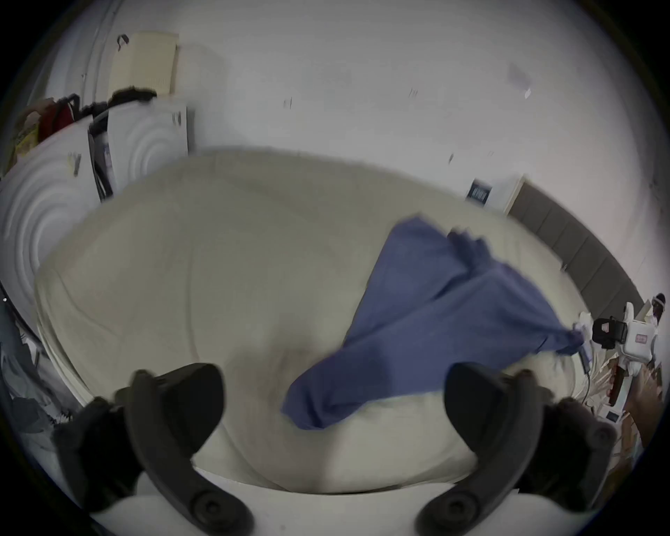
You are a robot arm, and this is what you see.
Estimate the true distance between the spot at (268, 148) and the spot at (225, 253). Report lengths in meters. Roughly is fine.
0.99 m
The spot at (449, 136) — depth, in meters? Roughly is fine.
0.85 m
The spot at (360, 223) — depth, in meters? Roughly is fine.
0.45 m
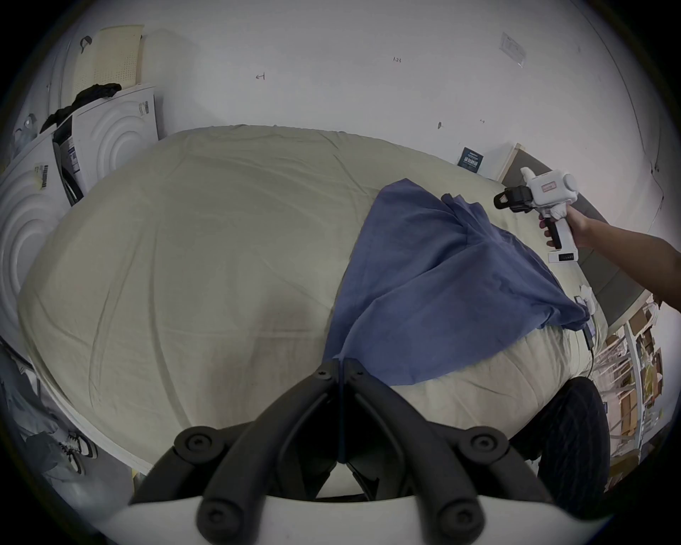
Estimate the true distance between the spot at (366, 147) and the spot at (283, 254). Report lengths in meters. Roughly is fine.
0.65 m
The spot at (172, 342) — depth, in meters? Roughly is fine.
0.15 m
The spot at (190, 198) — depth, in meters? Roughly is fine.
0.28 m
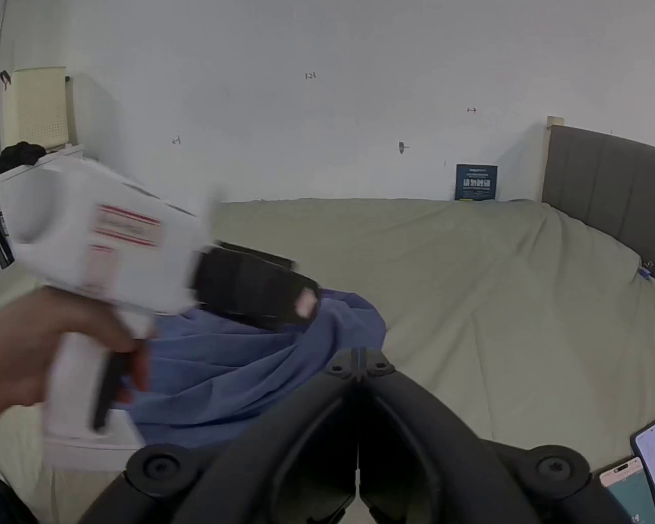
Estimate the true distance between the spot at (293, 256) and the spot at (544, 206). Report lengths in meters. Roughly is fine.
0.85 m
The spot at (272, 231) — depth, in meters? Roughly is fine.
0.80 m
The spot at (342, 68) — depth, in meters? Roughly is fine.
0.89 m
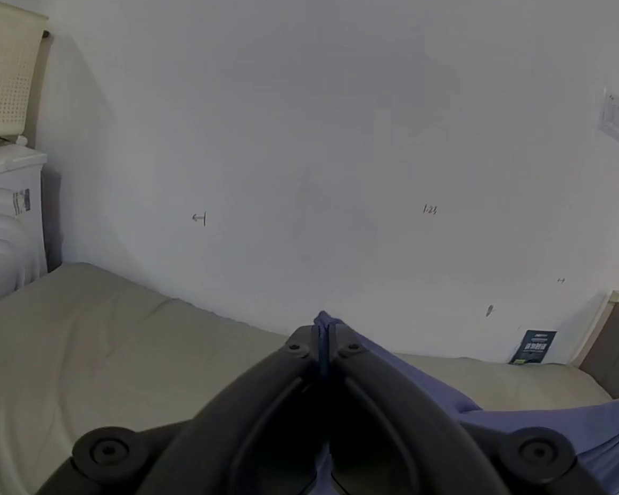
Estimate the true distance between the spot at (185, 397) and the spot at (245, 249). Report lengths in meters. Roughly is fine.
0.45 m
The spot at (245, 249) — depth, in meters? Roughly is fine.
0.89 m
The spot at (268, 26) — depth, in meters? Roughly is fine.
0.66 m
